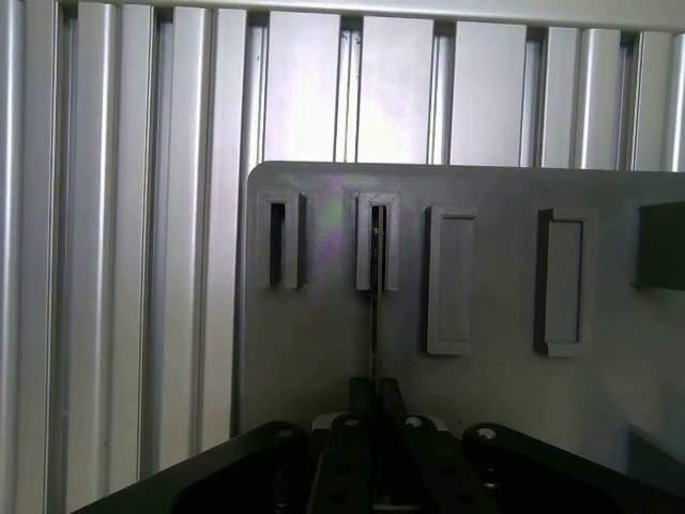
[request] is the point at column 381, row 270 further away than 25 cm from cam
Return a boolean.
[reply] False
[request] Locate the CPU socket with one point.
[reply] Not in view.
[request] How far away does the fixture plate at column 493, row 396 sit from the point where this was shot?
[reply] 17.3 cm.
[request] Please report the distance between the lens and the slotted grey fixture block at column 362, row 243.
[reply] 15.3 cm.
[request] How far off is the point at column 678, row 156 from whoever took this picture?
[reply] 18.0 cm.
